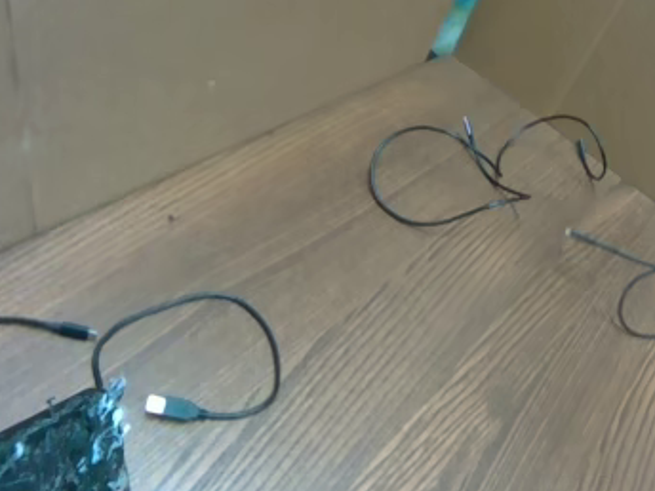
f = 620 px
So how far is the surface at (x=221, y=284) from the surface at (x=446, y=286), in cm? A rough figure will do. Return JSON.
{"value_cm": 25}
Tell me if the surface at (x=631, y=46) is farther away than the surface at (x=10, y=244). Return JSON.
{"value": true}
From where this photo was taken, how far away is the surface at (x=446, y=286), in cm? A rough figure will do. Return JSON.
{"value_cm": 72}
camera to the surface at (x=368, y=185) distance pls
I need it in cm. A rough figure will do. Return JSON.
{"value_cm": 80}
Can you tell me which is farther away, the surface at (x=404, y=35) or the surface at (x=221, y=284)? Return JSON.
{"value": "surface at (x=404, y=35)"}
